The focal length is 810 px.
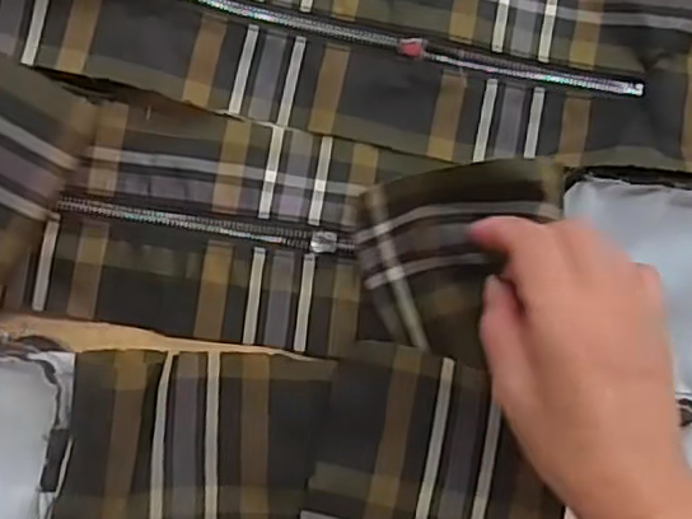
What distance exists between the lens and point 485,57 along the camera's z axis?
0.444 m

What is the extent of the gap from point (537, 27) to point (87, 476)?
0.336 meters

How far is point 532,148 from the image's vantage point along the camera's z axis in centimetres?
44.7

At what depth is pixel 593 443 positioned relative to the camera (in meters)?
0.335

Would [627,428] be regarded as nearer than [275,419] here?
Yes

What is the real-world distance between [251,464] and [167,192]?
149 mm

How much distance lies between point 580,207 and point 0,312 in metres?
0.307

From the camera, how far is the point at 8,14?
410 millimetres

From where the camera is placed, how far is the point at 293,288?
1.429ft

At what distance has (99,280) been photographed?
0.434m

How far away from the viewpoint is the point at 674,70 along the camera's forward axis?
0.434m

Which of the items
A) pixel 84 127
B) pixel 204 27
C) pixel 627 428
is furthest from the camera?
pixel 204 27

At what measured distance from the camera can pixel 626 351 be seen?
34.0 centimetres

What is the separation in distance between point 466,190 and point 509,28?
111mm

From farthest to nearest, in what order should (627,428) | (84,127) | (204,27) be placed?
(204,27)
(84,127)
(627,428)

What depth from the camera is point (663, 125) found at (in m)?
0.432

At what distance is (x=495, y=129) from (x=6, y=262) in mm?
265

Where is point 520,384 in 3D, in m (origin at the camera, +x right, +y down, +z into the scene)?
(0.076, 0.053, 0.356)

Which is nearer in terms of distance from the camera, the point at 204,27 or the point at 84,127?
the point at 84,127

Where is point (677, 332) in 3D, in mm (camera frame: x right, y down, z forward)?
(174, 37, 430)

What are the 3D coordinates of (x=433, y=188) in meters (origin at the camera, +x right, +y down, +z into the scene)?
(0.043, -0.036, 0.399)

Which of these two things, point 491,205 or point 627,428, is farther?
point 491,205

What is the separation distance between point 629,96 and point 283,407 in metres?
0.252
